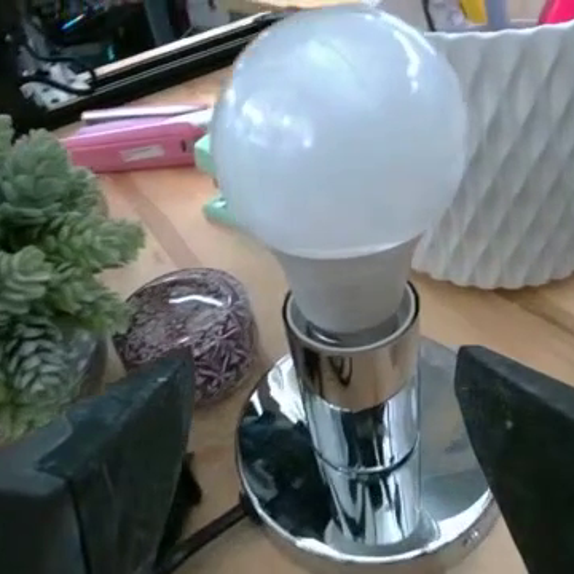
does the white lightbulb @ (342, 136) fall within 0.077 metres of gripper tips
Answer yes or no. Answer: Yes.
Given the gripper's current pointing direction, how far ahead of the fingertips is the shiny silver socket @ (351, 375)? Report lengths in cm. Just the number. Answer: 1.5
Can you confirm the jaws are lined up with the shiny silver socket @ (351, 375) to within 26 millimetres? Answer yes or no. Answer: Yes.
